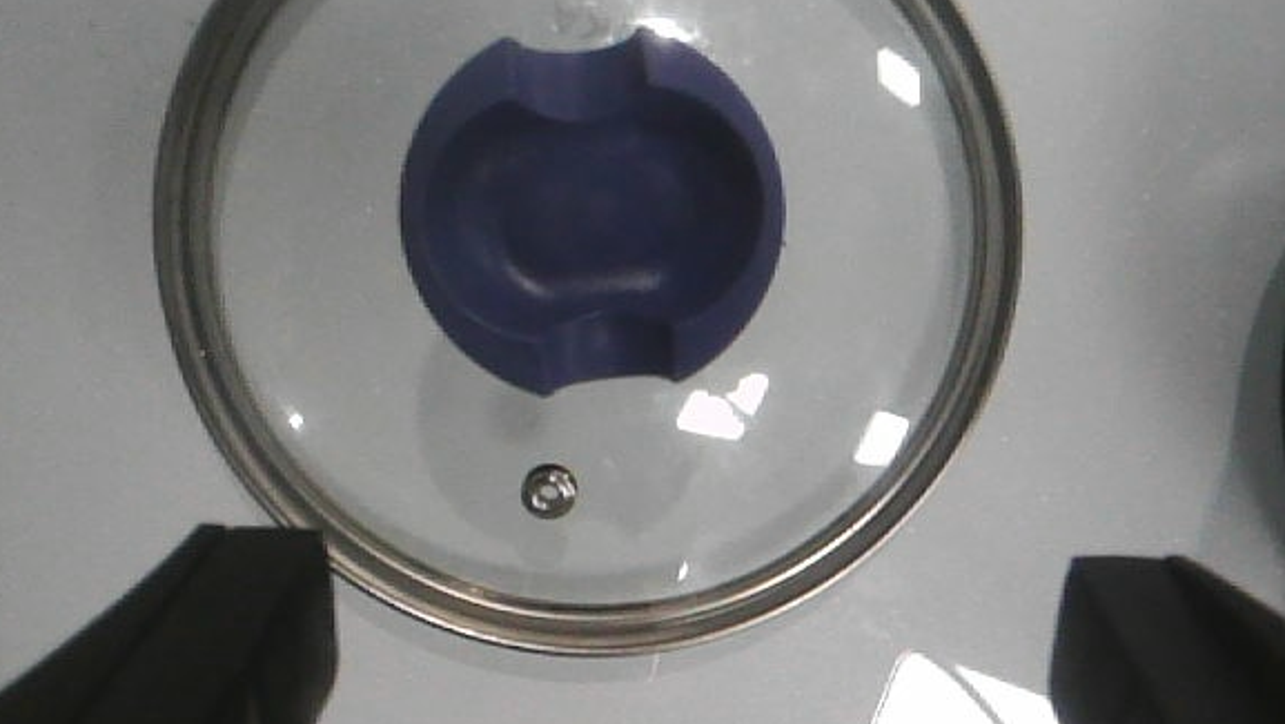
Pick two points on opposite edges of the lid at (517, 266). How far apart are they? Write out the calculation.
Physical size ≈ 17.6 cm
Edge pixels: (159, 266), (1016, 266)
Size in the image = 1016 - 159 = 857 px
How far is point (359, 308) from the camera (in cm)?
23.0
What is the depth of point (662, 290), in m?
0.185
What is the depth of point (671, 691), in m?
0.236
